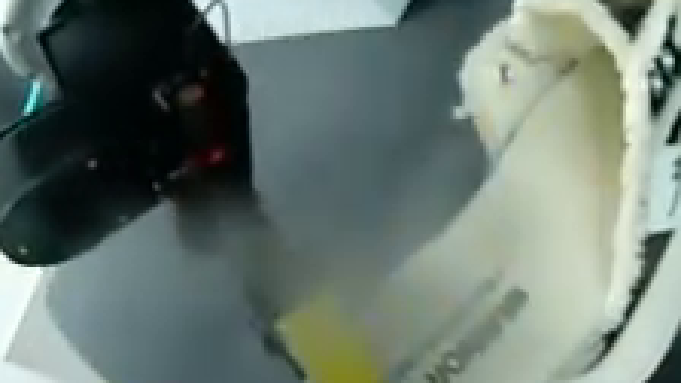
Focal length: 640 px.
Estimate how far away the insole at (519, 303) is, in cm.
24.0
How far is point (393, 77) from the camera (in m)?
0.470
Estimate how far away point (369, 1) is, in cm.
48.8
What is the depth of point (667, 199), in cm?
24.4
